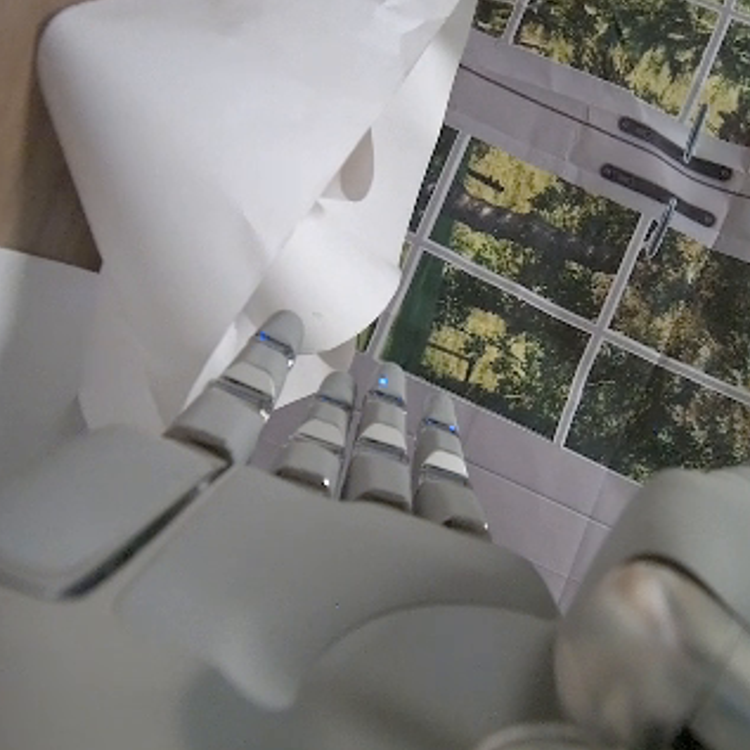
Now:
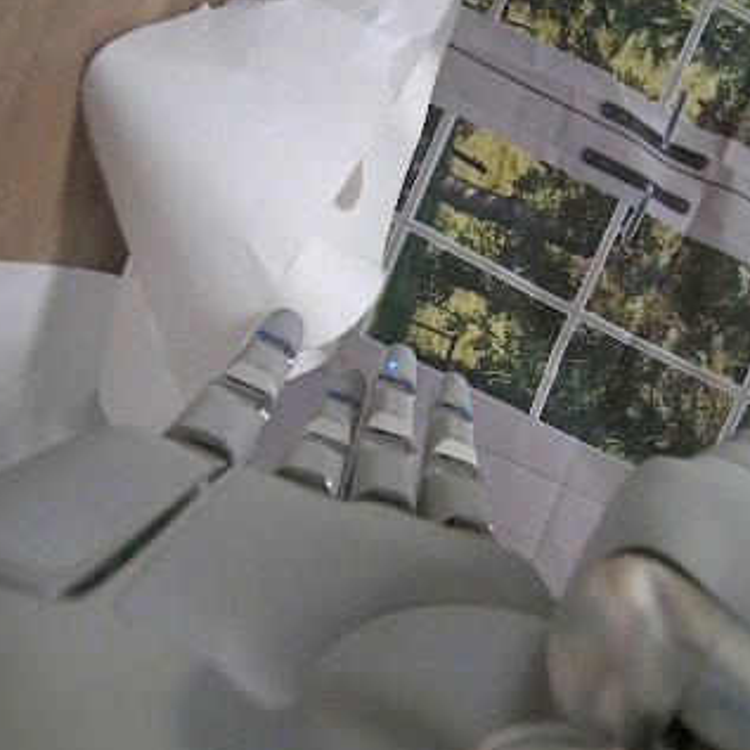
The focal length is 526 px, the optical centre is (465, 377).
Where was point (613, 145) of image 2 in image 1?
[634, 160]
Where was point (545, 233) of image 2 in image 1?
[564, 250]
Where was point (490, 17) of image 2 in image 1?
[503, 40]
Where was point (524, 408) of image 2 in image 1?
[547, 433]
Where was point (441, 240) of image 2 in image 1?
[456, 259]
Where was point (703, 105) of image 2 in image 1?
[725, 117]
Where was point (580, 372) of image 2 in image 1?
[607, 395]
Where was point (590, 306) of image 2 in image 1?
[614, 325]
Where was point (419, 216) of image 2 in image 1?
[434, 236]
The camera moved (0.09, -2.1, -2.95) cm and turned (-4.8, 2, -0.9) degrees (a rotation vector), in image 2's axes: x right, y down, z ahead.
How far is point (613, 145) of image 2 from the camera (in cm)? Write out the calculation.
In image 1: (634, 160)
Lens distortion: small, but non-square pixels can throw off triangulation
Estimated depth ≈ 55.3 cm
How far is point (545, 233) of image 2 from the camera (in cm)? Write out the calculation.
In image 1: (564, 250)
Lens distortion: small, but non-square pixels can throw off triangulation
Estimated depth ≈ 55.6 cm
